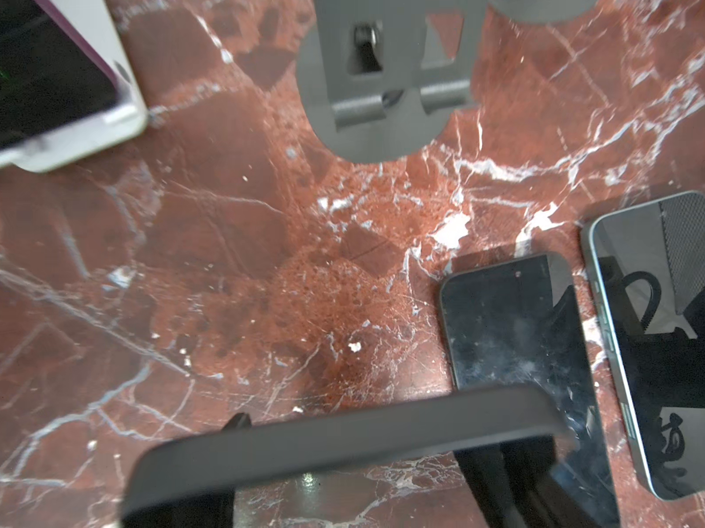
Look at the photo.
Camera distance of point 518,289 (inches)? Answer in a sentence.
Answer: Point 518,289 appears at a camera distance of 6.0 inches.
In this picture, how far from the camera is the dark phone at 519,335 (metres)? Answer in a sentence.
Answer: In this image, the depth of the dark phone at 519,335 is roughly 0.151 metres.
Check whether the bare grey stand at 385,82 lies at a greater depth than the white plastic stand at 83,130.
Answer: no
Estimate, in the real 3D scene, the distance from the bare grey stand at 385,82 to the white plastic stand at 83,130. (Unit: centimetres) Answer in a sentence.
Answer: Measured point to point, the bare grey stand at 385,82 and the white plastic stand at 83,130 are 14.5 centimetres apart.
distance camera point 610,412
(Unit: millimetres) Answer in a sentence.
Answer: The distance between the lens and point 610,412 is 159 millimetres.
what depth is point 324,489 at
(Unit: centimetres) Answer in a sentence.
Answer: In camera coordinates, point 324,489 has a depth of 15.5 centimetres.
